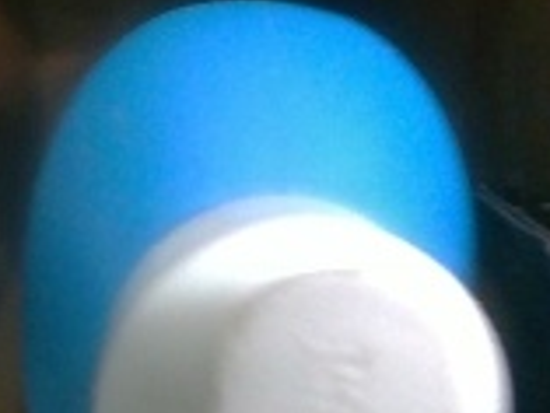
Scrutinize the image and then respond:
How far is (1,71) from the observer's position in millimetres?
173

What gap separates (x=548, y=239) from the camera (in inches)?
3.20

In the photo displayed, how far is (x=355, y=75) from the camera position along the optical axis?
73mm

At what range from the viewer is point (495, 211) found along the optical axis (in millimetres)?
87

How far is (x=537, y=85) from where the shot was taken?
0.371ft

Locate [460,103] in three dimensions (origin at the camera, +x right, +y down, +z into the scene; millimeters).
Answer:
(31, -18, 138)

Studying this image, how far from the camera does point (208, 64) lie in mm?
69

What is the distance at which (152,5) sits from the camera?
0.229 metres

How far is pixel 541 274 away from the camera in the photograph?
0.082 metres

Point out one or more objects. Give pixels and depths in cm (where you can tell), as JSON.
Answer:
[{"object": "white cap", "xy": [310, 393]}, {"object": "blue bottle", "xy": [250, 138], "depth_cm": 6.5}]
